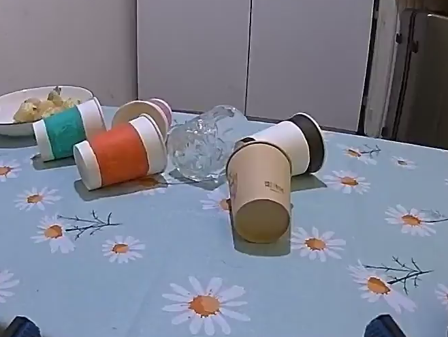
Prompt: Camera-wise, the beige paper cup at (261, 196) or the teal-sleeved cup at (70, 129), which is closer?
Response: the beige paper cup

Prompt: Give me the depth of the orange-sleeved cup at (120, 160).
Response: Around 453 mm.

Prompt: open gripper how much for the beige paper cup at (261, 196)?
Response: I'd say 55 mm.

Prompt: So how far away from us is the dark lid at (314, 142) in this picture?
Response: About 470 mm.

Prompt: Q: distance between the orange-sleeved cup at (120, 160) and the teal-sleeved cup at (70, 129)?
Response: Roughly 108 mm.

